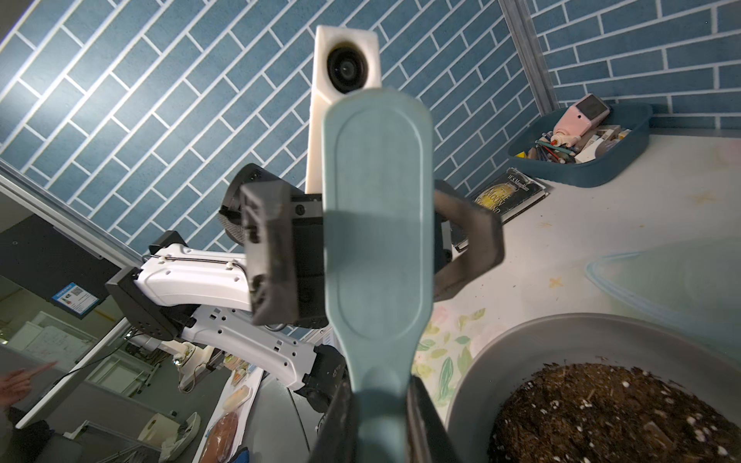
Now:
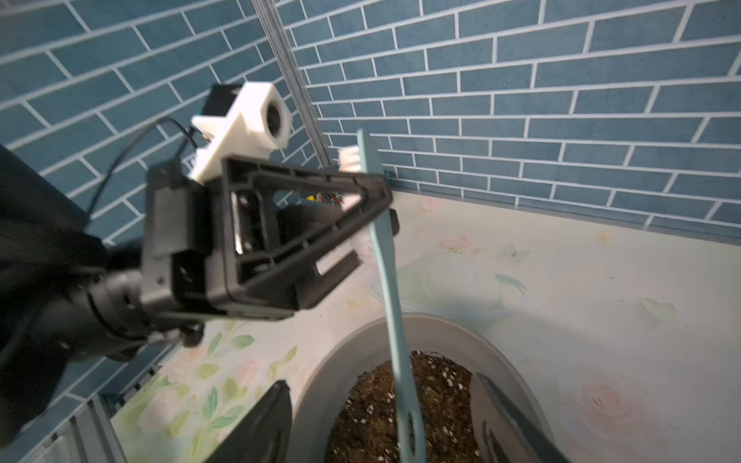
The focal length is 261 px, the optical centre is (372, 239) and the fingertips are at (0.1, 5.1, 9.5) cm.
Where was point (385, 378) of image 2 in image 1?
[582, 381]
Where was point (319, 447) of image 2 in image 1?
[489, 412]
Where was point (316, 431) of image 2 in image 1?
[487, 396]
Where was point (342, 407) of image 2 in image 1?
[520, 386]
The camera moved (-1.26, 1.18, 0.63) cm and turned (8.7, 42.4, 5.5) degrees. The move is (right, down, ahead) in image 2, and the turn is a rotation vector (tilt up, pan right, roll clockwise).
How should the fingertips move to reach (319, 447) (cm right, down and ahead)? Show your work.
Same point in image 1: (489, 412)
Lens distortion: small
Without the rotation = (489, 412) rotated by (-8.7, -42.4, -5.5) degrees = (307, 458)
Shift in x = 307 - 319 = -12 px
Pixels from centre = 307 - 372 = -65 px
Depth = (focal length * move right - pixels from centre * move ahead) / shift = (261 * (-1.26) - (-65) * 0.63) / (-12) = (-328.86 - (-40.95)) / (-12) = -287.91 / (-12) = 24.0 cm
Right of the camera ~ -5.0 cm
Down from the camera ~ 17.9 cm
Offset = (right, down, depth) - fingertips = (-5.0, 17.9, 24.0) - (0.1, 5.1, 9.5) = (-5.1, 12.8, 14.5) cm
Is that point where the fingertips would close? no
